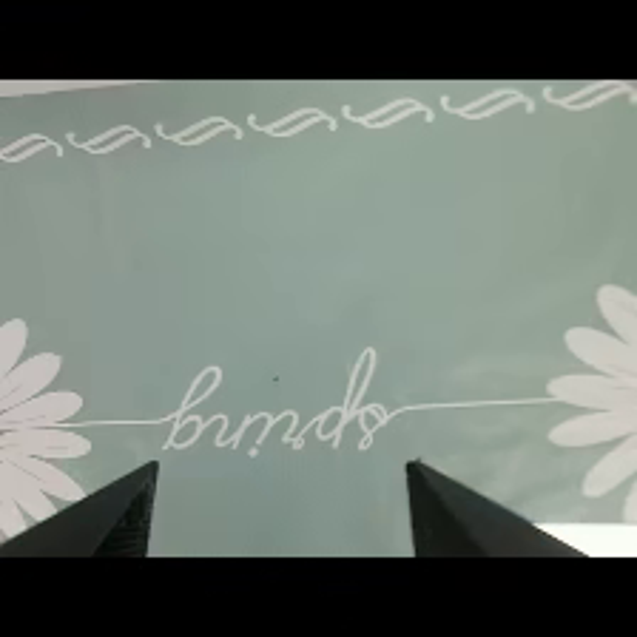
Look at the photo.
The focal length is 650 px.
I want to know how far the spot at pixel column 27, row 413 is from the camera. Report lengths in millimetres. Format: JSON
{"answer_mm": 290}
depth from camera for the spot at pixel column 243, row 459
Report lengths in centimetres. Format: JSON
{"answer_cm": 28}
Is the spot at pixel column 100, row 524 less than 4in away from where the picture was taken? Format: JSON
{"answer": false}
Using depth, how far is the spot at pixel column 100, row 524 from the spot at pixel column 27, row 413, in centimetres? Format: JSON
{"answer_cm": 16}
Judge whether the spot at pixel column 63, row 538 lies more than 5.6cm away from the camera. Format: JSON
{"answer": true}
